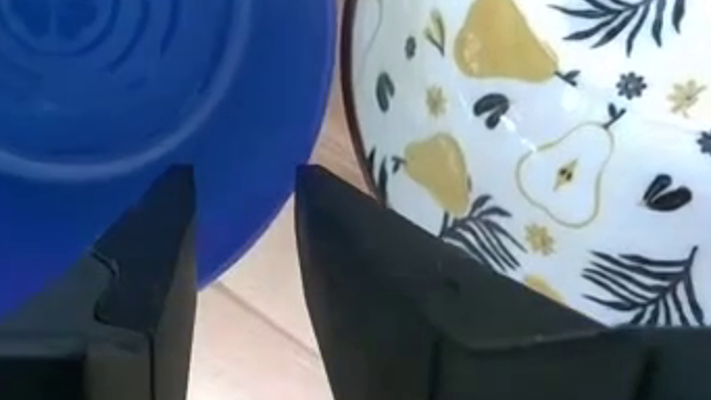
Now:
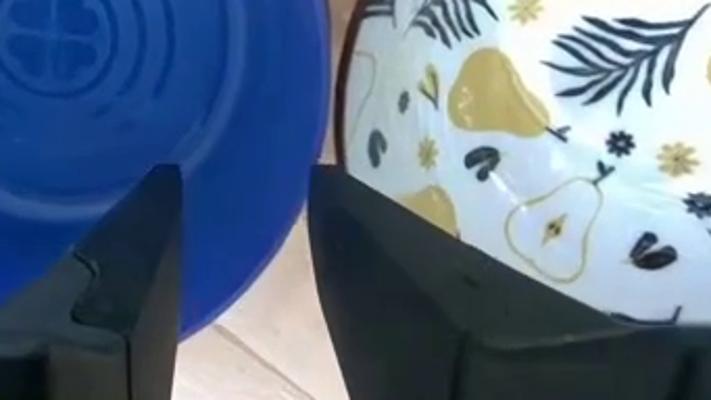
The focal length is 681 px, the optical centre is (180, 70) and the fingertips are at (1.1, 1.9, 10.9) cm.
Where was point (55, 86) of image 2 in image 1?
[59, 45]
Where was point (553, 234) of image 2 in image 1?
[565, 179]
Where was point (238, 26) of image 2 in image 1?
out of view
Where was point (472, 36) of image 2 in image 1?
out of view
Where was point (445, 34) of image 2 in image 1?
out of view
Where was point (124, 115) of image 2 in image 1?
[129, 73]
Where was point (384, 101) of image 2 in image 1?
[391, 44]
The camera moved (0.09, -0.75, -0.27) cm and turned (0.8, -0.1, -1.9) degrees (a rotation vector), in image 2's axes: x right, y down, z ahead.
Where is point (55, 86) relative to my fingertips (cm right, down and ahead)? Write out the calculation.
In image 1: (59, 45)
Lens distortion: small
Without the rotation = (59, 45) rotated by (-0.8, 0.1, 1.9) degrees = (61, 51)
Shift in y = 51 - 86 = -35 px
Pixels from centre = 51 - 70 = -19 px
Depth = (focal length · move down - pixels from centre · move ahead) / shift = (681 · (-0.75) - (-19) · (-0.27)) / (-35) = (-510.75 - 5.13) / (-35) = -515.88 / (-35) = 14.7 cm
Right of the camera = (x - centre x) · depth / focal length = (55 - 180) · 14.7 / 681 = -2.7 cm
Down from the camera = (y - centre y) · depth / focal length = (86 - 70) · 14.7 / 681 = 0.3 cm
From the fingertips = (right, down, depth) - fingertips = (-2.7, 0.3, 14.7) - (1.1, 1.9, 10.9) = (-3.8, -1.6, 3.8) cm
Between the fingers? no
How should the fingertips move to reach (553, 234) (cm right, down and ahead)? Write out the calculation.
In image 1: (565, 179)
Lens distortion: small
Without the rotation = (565, 179) rotated by (-0.8, 0.1, 1.9) degrees = (564, 202)
Shift in y = 202 - 234 = -32 px
Pixels from centre = 202 - 70 = 132 px
Depth = (focal length · move down - pixels from centre · move ahead) / shift = (681 · (-0.75) - 132 · (-0.27)) / (-32) = (-510.75 - (-35.64)) / (-32) = -475.11 / (-32) = 14.8 cm
Right of the camera = (x - centre x) · depth / focal length = (553 - 180) · 14.8 / 681 = 8.1 cm
Down from the camera = (y - centre y) · depth / focal length = (234 - 70) · 14.8 / 681 = 3.6 cm
From the fingertips = (right, down, depth) - fingertips = (8.1, 3.6, 14.8) - (1.1, 1.9, 10.9) = (7.0, 1.7, 3.9) cm
Between the fingers? no
